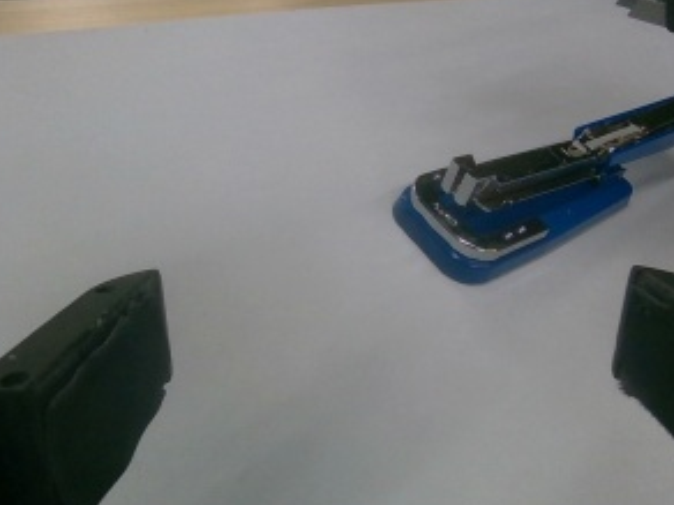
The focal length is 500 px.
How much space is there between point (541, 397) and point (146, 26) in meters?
0.31

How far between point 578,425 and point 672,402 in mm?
110

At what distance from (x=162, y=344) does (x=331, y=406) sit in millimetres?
89

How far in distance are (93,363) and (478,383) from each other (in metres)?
0.14

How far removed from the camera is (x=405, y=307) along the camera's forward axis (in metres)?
0.20

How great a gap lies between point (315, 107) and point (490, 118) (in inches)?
4.39

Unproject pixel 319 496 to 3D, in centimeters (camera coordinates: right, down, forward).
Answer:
(-0.5, 7.1, 14.5)

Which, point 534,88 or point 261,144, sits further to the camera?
point 534,88

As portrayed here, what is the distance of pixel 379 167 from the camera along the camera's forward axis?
0.856 feet

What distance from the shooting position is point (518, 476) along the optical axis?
15.8cm

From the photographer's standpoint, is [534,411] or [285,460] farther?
[534,411]

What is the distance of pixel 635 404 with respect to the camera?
0.18m

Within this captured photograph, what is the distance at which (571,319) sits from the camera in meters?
0.21

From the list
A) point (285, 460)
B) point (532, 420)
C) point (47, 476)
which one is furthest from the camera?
point (532, 420)

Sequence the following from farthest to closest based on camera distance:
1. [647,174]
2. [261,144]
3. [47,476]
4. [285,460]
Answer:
[647,174], [261,144], [285,460], [47,476]

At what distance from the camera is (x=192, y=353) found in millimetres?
170

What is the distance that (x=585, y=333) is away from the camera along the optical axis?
205 mm

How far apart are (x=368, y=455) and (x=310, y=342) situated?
0.04 metres

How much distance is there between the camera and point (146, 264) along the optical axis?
0.631 feet

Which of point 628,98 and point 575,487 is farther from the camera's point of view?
point 628,98

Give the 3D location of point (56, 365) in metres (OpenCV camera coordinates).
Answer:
(-0.036, 0.015, 0.064)

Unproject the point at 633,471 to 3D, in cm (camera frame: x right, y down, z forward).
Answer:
(10.0, 7.4, 16.6)

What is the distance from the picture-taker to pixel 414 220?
8.80 inches
